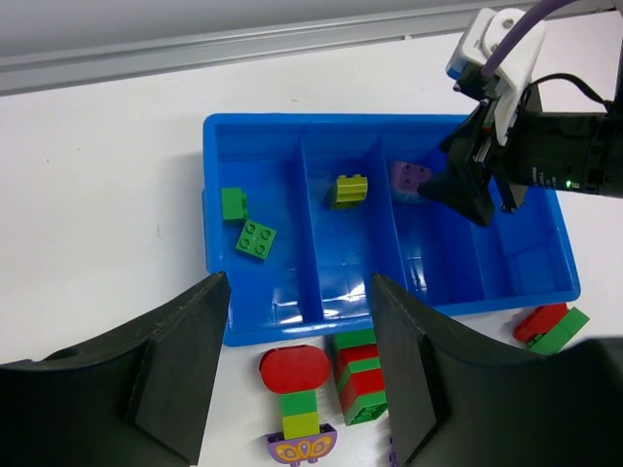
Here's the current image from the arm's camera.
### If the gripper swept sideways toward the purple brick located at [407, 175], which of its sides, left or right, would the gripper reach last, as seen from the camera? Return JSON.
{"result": "right"}

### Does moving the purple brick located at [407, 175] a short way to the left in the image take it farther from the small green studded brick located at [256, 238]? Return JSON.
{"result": "no"}

